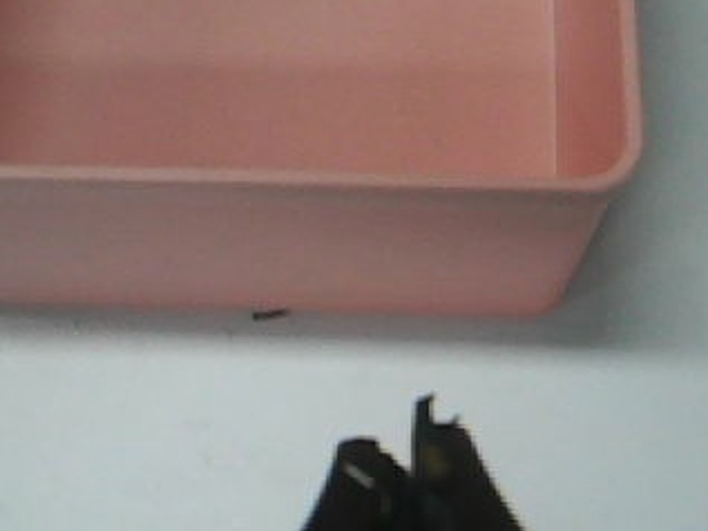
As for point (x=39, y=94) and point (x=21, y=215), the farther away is point (x=39, y=94).
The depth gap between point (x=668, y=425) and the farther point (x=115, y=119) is six centimetres.
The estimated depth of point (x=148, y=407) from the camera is thirty-five centimetres.
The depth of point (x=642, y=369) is thirty-four centimetres.
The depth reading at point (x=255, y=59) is forty centimetres.
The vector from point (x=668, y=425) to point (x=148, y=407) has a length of sixteen centimetres.
